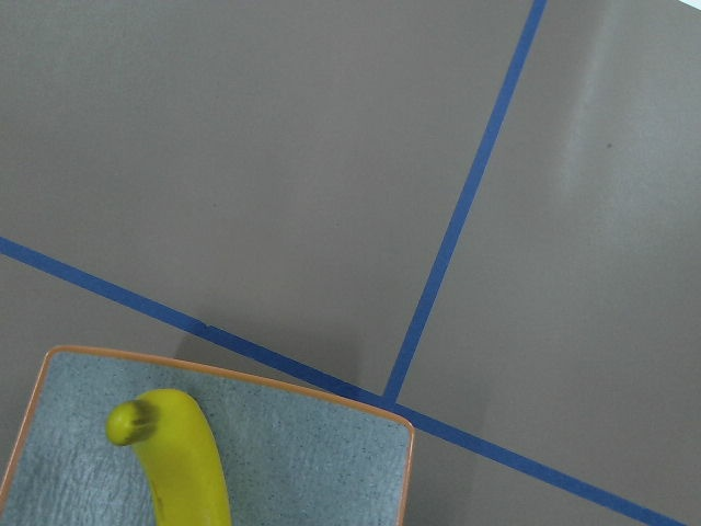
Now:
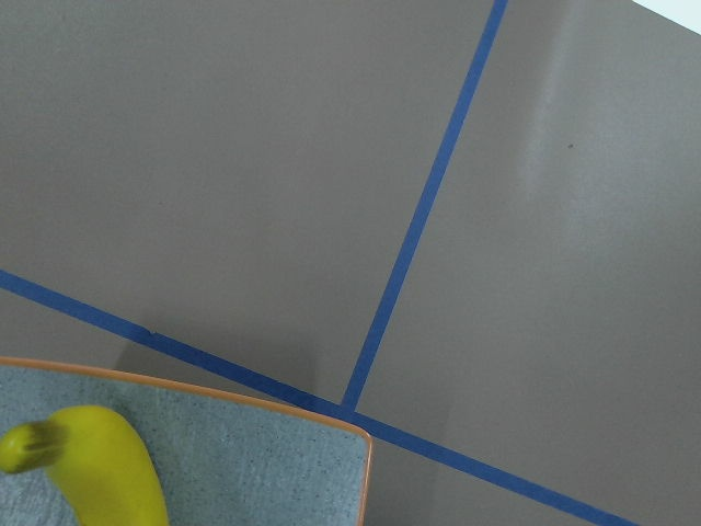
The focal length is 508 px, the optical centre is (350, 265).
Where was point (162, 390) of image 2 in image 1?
[220, 378]
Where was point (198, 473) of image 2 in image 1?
[252, 456]
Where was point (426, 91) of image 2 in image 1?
[465, 94]
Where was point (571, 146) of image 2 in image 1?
[610, 145]
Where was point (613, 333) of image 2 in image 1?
[652, 331]
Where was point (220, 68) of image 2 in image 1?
[268, 76]
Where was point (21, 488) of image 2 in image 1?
[94, 465]
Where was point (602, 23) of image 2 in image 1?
[643, 22]
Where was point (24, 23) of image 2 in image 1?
[89, 38]
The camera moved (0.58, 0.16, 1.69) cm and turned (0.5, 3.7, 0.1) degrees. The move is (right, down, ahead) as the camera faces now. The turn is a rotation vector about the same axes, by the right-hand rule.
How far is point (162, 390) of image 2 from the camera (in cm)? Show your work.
In image 1: (220, 378)
Lens distortion: small
Corrected for the turn = (220, 378) rotated by (-0.5, -3.7, -0.1) degrees = (184, 385)
Parallax in x = 184 - 162 = 22 px
Pixels from centre = 184 - 350 = -166 px
Depth = (focal length · move right - pixels from centre · move ahead) / parallax = (508 · 0.58 - (-166) · 1.69) / 22 = (294.64 - (-280.54)) / 22 = 575.18 / 22 = 26.1 cm
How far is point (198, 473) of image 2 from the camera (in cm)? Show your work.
In image 1: (252, 456)
Lens distortion: small
Corrected for the turn = (252, 456) rotated by (-0.5, -3.7, -0.1) degrees = (217, 464)
Parallax in x = 217 - 198 = 19 px
Pixels from centre = 217 - 350 = -133 px
Depth = (focal length · move right - pixels from centre · move ahead) / parallax = (508 · 0.58 - (-133) · 1.69) / 19 = (294.64 - (-224.77)) / 19 = 519.41 / 19 = 27.3 cm
